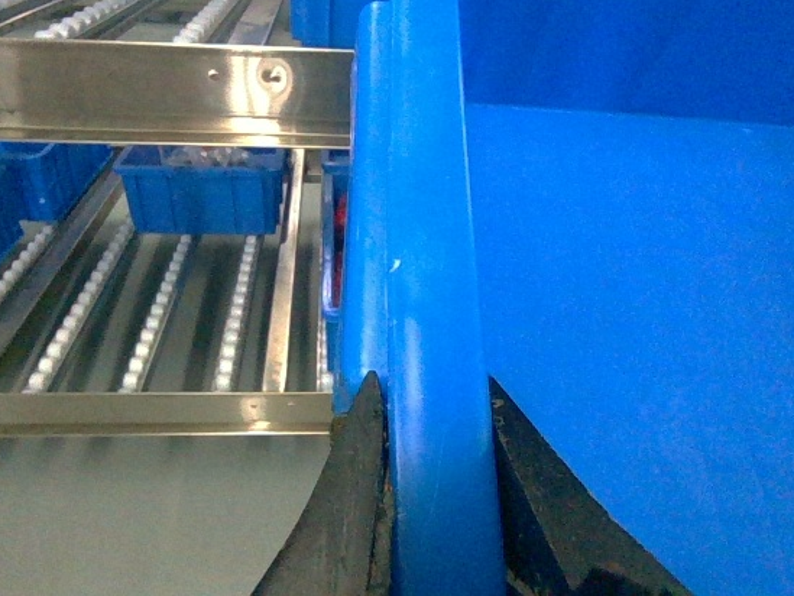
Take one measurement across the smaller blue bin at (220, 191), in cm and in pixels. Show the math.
True size ≈ 32.0 cm
Edges: (124, 189), (282, 193)
Size in pixels = √((282 − 124)² + (193 − 189)²) = 158 px
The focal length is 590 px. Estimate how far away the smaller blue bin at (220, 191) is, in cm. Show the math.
Distance from the camera = focal length × true size / size in pixels = 590 × 32.0 / 158 = 119.5 cm
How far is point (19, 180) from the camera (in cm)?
117.9
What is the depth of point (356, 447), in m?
0.08
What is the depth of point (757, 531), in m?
0.22
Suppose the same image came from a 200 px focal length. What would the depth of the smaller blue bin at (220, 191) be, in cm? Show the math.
Distance from the camera = focal length × true size / size in pixels = 200 × 32.0 / 158 = 40.5 cm
